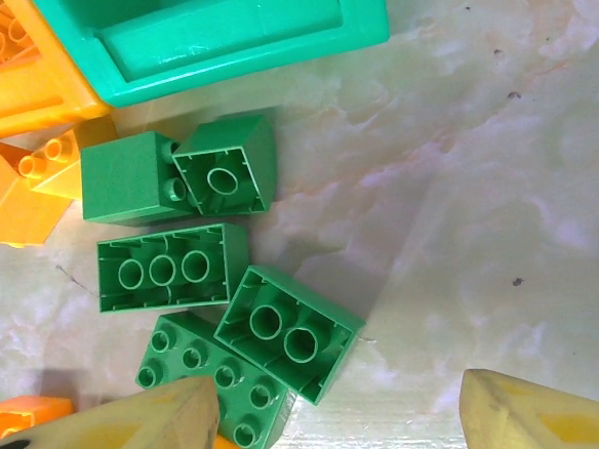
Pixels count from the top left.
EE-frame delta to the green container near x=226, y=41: Left by 41 mm, up by 76 mm, forward by 95 mm.
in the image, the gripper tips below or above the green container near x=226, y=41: Below.
